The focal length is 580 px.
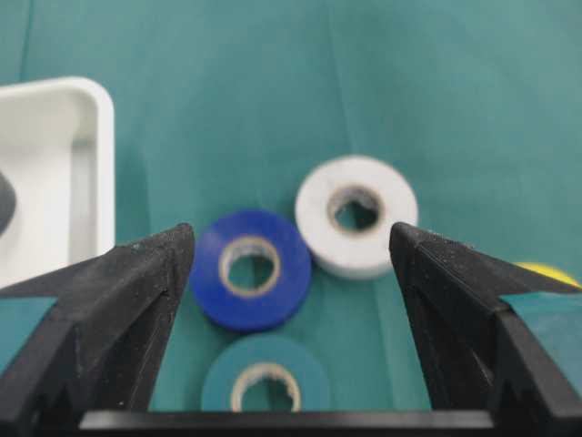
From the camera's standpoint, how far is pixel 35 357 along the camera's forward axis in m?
0.089

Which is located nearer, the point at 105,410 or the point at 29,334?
the point at 29,334

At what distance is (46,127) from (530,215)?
0.336 metres

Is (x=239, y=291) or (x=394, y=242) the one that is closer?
(x=394, y=242)

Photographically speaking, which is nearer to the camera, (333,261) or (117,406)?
(117,406)

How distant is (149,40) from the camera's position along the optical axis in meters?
0.460

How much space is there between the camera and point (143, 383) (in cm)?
12.7

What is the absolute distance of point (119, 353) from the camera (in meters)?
0.131

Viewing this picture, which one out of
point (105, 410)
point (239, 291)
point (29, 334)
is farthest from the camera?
point (239, 291)

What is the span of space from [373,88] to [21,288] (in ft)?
1.182

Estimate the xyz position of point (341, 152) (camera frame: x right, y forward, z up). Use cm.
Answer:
(4.1, 40.7, 4.3)

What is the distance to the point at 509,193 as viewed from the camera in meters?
0.387

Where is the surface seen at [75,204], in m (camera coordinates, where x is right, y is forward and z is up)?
(-0.142, 0.396, 0.007)

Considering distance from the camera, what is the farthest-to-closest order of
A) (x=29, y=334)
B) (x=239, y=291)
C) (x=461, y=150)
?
(x=461, y=150) > (x=239, y=291) > (x=29, y=334)

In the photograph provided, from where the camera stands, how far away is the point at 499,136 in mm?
407

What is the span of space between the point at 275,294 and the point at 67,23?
0.972 feet

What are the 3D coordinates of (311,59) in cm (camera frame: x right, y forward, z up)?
(2.2, 44.5, 11.9)

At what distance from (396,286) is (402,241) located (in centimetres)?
21.7

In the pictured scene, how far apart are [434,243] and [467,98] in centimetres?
31.3

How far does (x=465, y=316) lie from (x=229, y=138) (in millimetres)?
320

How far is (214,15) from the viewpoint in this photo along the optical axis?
46.9 centimetres

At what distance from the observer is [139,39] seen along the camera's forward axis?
1.511 feet

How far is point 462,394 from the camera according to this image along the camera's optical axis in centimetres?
12.4
